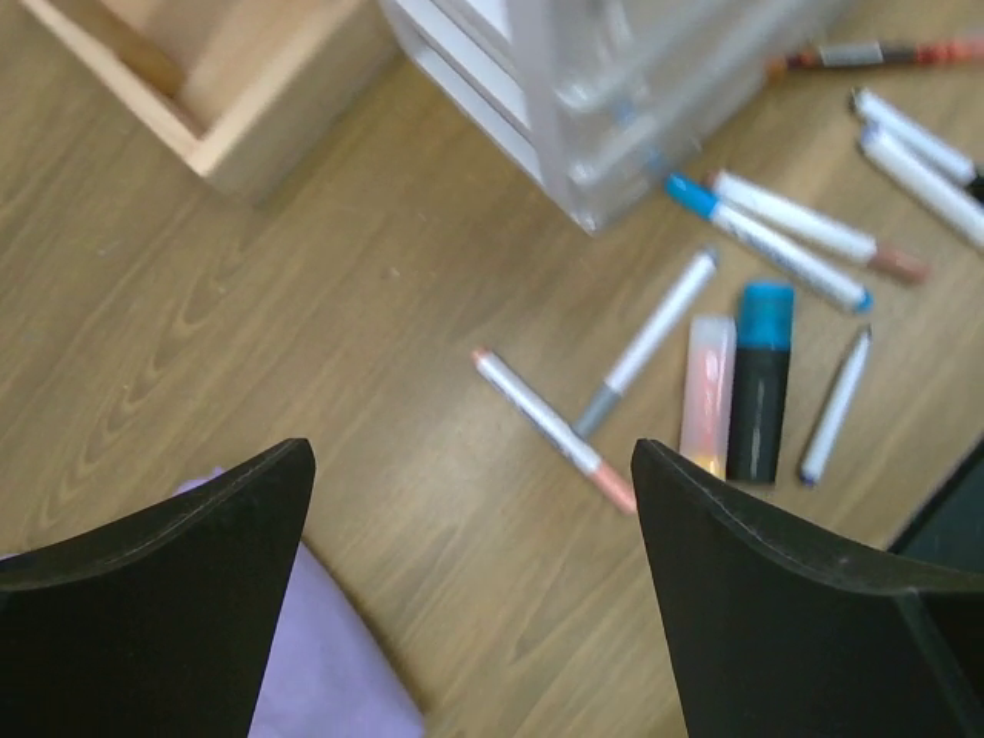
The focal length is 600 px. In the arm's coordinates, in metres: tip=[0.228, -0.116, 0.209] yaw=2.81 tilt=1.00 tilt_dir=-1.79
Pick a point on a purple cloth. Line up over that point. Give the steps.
Purple cloth: pixel (315, 661)
Going straight down, the gripper lands at: (545, 449)
Offset right in the picture ≈ -0.121 m
Offset up in the picture ≈ -0.113 m
Picture right, in the arm's axes = (cos(yaw), sin(yaw)) = (cos(2.81), sin(2.81)) = (-0.946, 0.326)
Picture up, in the arm's axes = (-sin(yaw), cos(yaw)) = (-0.326, -0.946)
Move = offset right × picture right + offset up × picture up = -0.121 × (-0.946, 0.326) + (-0.113) × (-0.326, -0.946) = (0.151, 0.067) m
New position = tip + move = (0.228, -0.116) + (0.151, 0.067) = (0.379, -0.049) m
Distance to move = √(0.151² + 0.067²) = 0.165 m
Lined up before moving (within 0.02 m)? 0.165 ≥ 0.02, so no
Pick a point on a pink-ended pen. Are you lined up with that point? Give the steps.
Pink-ended pen: pixel (554, 431)
Going straight down, the gripper lands at: (545, 449)
Offset right in the picture ≈ 0.006 m
Offset up in the picture ≈ 0.010 m
Picture right, in the arm's axes = (cos(yaw), sin(yaw)) = (cos(2.81), sin(2.81)) = (-0.946, 0.326)
Picture up, in the arm's axes = (-sin(yaw), cos(yaw)) = (-0.326, -0.946)
Move = offset right × picture right + offset up × picture up = 0.006 × (-0.946, 0.326) + 0.010 × (-0.326, -0.946) = (-0.009, -0.008) m
New position = tip + move = (0.228, -0.116) + (-0.009, -0.008) = (0.219, -0.124) m
Distance to move = √((-0.009)² + (-0.008)²) = 0.012 m
Lined up (within 0.02 m)? 0.012 < 0.02, so yes
